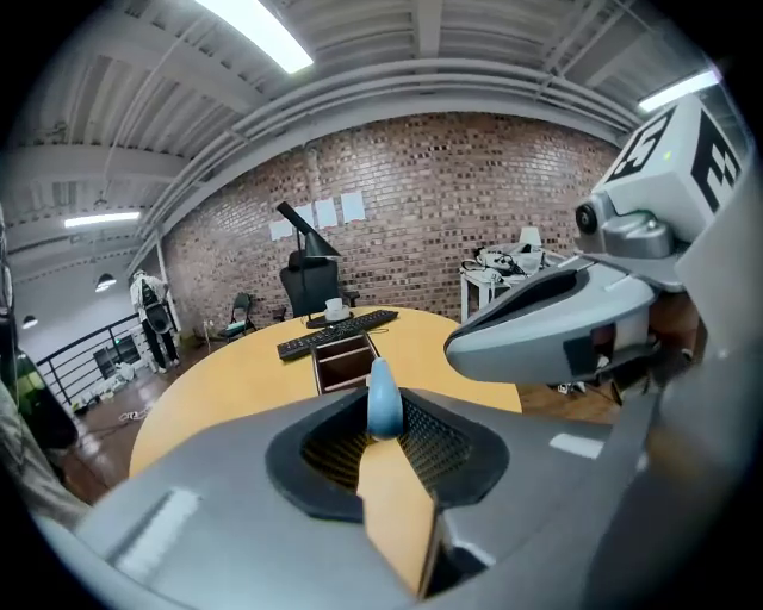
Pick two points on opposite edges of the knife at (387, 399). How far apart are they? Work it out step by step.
True size ≈ 1.9 cm
Edges: (367, 399), (401, 399)
Apparent size = 401 − 367 = 34 px
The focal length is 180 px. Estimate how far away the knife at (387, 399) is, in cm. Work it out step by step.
Distance from the camera = focal length × true size ÷ apparent size = 180 × 1.9 ÷ 34 = 10.1 cm
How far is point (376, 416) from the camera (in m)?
0.091
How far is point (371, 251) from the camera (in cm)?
180.0
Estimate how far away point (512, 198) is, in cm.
142.2
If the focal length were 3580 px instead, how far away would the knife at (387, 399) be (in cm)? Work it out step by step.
Distance from the camera = focal length × true size ÷ apparent size = 3580 × 1.9 ÷ 34 = 200.1 cm
